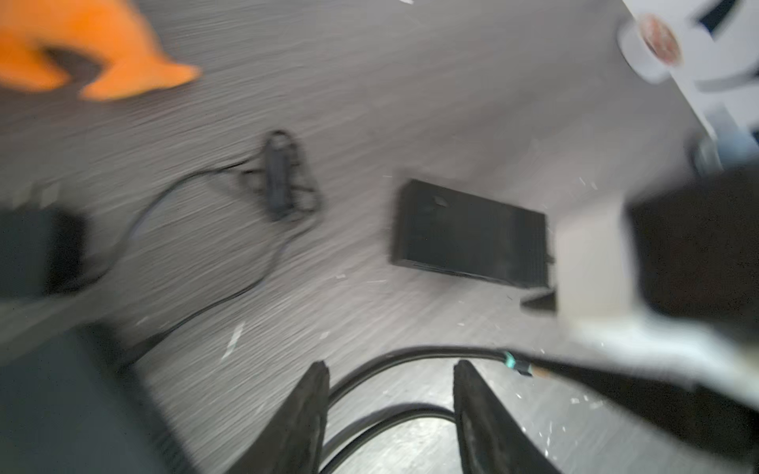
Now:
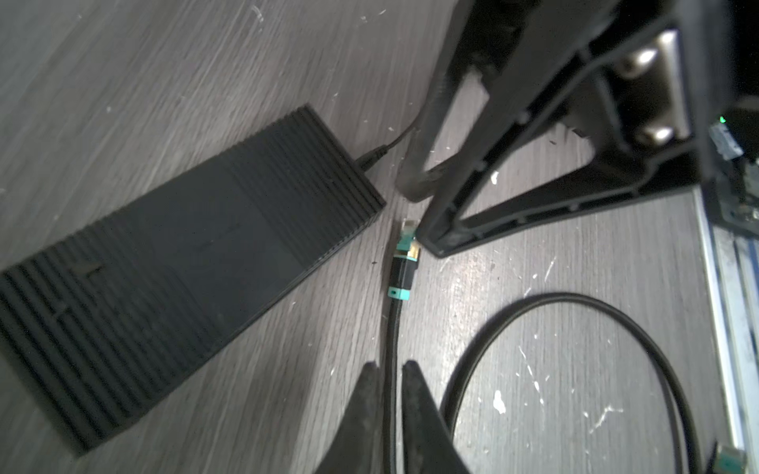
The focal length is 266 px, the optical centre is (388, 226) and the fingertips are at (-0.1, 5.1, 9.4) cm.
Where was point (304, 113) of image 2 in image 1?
[542, 217]
